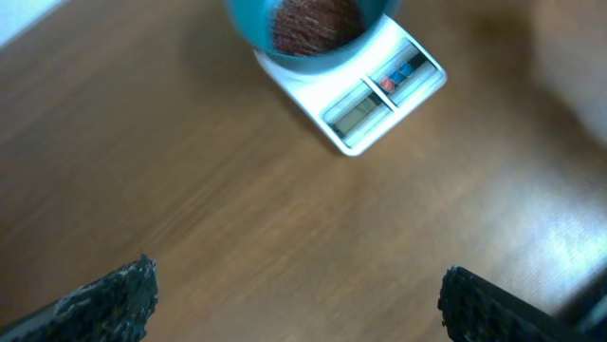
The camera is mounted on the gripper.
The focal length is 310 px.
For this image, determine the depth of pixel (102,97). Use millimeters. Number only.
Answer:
425
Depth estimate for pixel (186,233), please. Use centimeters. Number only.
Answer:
36.7
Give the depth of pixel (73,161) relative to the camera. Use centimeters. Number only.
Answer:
40.7
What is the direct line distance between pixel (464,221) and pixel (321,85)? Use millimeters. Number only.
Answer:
220
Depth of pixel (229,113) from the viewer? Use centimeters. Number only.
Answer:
39.6
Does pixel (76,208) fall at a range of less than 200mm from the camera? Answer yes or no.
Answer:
no
